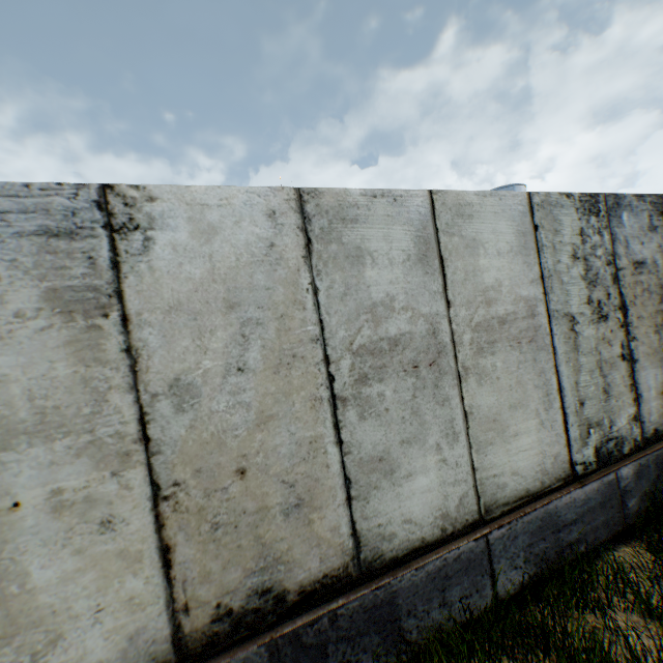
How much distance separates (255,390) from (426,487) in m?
1.62

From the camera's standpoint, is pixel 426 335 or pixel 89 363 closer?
pixel 89 363

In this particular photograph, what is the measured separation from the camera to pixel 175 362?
2076 mm

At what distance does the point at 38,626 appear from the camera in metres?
1.76

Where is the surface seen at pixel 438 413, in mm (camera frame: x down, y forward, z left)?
(691, 2783, -900)

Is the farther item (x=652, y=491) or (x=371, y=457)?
(x=652, y=491)

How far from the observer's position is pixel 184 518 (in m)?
2.05

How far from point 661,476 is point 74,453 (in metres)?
5.69

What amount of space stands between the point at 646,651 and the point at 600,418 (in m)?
1.88

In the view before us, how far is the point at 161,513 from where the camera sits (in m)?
2.00

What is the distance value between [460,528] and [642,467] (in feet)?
8.40

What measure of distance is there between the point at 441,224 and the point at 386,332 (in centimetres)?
111

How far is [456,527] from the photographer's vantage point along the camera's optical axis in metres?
2.78

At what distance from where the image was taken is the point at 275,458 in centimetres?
227

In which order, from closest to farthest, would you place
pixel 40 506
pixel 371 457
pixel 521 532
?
1. pixel 40 506
2. pixel 371 457
3. pixel 521 532

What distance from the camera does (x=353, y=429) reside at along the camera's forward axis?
249 cm

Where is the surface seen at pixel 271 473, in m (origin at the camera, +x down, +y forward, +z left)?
(0.97, 2.25, 0.40)

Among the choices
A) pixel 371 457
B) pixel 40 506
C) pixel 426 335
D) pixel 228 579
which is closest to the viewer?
pixel 40 506

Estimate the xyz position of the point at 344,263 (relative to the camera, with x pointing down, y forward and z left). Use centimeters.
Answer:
(-52, 254, -10)

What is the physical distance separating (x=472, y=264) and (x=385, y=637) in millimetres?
3057

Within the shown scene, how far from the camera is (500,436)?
3020mm

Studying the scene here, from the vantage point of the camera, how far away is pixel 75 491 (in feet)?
6.08
